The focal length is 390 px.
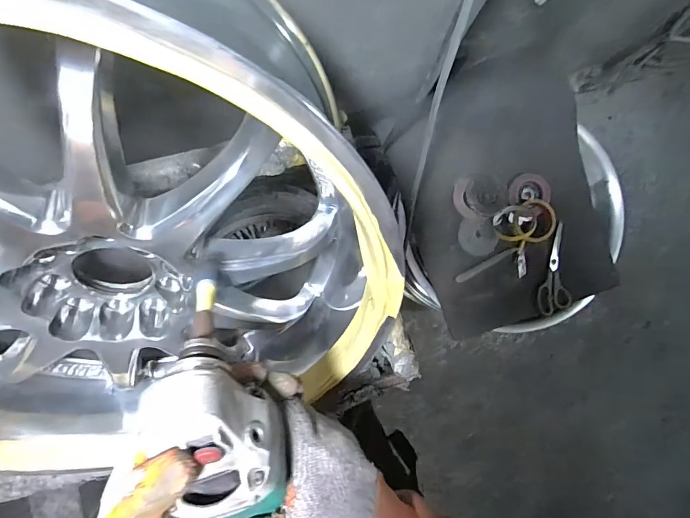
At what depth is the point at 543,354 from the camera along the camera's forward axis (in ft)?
3.891

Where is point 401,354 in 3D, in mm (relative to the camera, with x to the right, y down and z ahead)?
(71, 118, 483)

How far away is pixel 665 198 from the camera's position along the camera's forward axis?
124.1 cm

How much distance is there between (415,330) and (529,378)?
1.265ft

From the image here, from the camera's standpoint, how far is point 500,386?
1.156m

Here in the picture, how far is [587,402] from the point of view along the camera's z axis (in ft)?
4.052

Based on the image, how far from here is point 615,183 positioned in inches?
31.17

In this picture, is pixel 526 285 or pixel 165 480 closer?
pixel 165 480

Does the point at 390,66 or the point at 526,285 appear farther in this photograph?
the point at 526,285

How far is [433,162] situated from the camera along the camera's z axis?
0.783m

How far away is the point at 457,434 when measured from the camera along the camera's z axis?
1144mm

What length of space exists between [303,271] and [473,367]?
0.862m

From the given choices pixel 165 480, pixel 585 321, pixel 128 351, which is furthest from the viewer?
pixel 585 321

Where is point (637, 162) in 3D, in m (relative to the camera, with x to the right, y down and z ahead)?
(0.886, -0.291, 1.173)

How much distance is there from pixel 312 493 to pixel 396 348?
248 mm

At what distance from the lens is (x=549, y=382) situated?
1.196 meters

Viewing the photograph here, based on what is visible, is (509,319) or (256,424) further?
(509,319)

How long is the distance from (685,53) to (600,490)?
1.332 m

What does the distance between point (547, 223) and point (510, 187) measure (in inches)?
4.09

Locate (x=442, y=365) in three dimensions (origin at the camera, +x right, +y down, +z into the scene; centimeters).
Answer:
(29.5, 32.4, 117.9)

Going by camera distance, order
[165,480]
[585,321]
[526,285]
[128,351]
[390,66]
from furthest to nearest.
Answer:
[585,321], [526,285], [390,66], [128,351], [165,480]

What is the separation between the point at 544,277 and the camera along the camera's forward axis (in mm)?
799

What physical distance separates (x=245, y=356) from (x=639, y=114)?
132.1 cm
